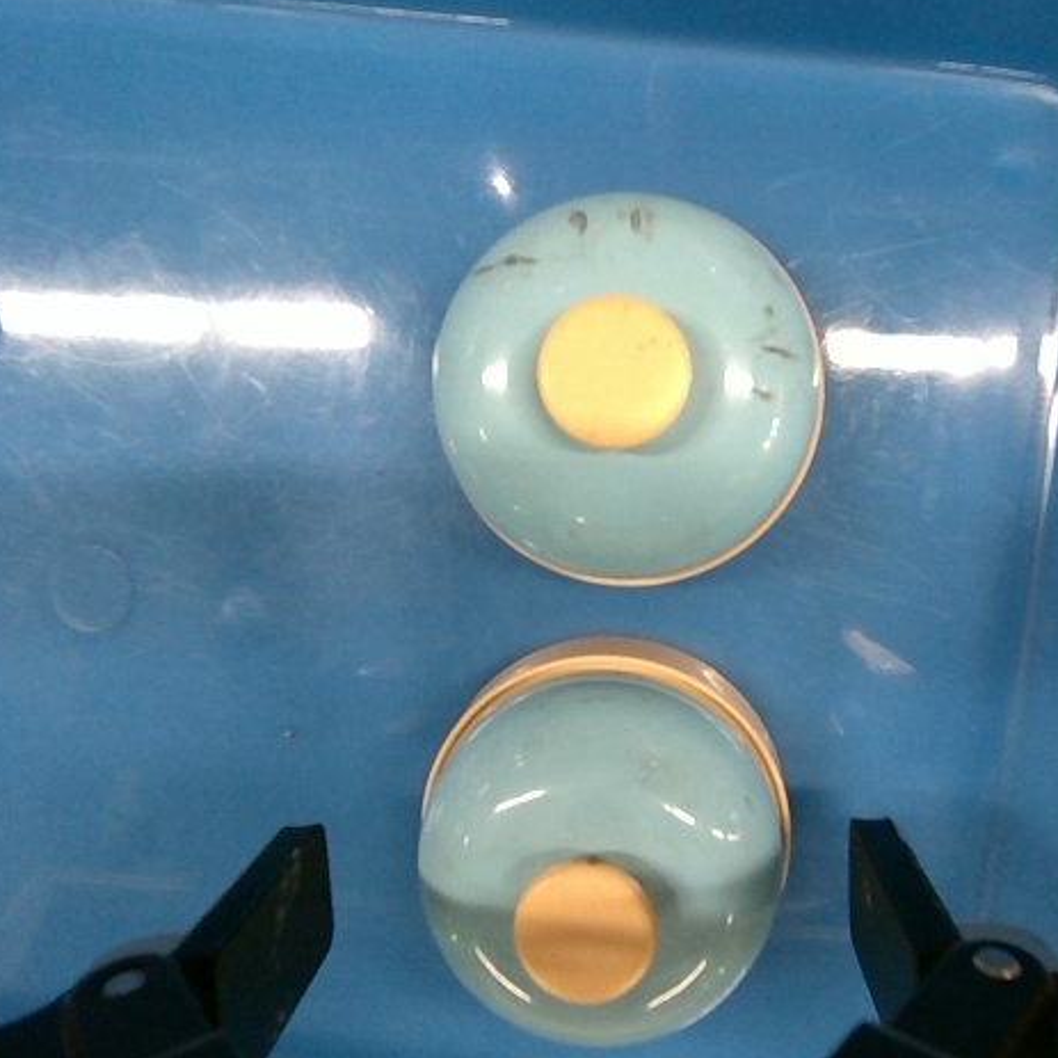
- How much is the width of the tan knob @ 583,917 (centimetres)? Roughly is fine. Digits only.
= 2
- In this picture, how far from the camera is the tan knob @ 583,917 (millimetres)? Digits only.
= 120
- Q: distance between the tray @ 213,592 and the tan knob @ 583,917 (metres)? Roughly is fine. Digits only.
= 0.09
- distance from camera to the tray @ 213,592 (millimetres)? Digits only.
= 163
